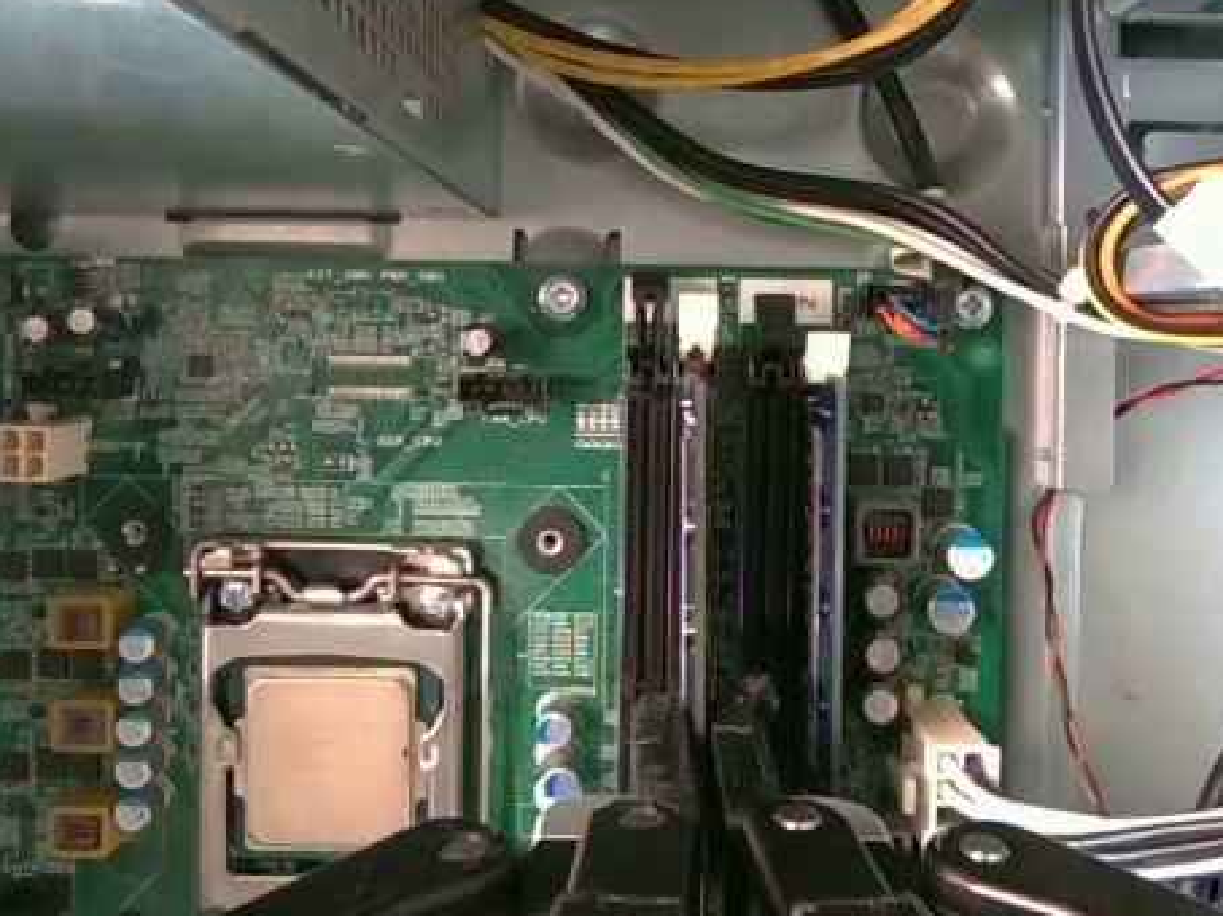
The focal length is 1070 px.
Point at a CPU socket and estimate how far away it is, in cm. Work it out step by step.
Position in the image: (327, 747)
Endpoints: (200, 726), (488, 716)
Apparent span = sqrt((488 - 200)**2 + (726 - 716)**2) = 288 px
Real span ~ 5.0 cm
Distance = focal length * real span / apparent span = 1070 * 5.0 / 288 = 18.6 cm
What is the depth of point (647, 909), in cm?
8.5
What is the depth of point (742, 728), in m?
0.134
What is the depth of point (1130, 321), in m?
0.170
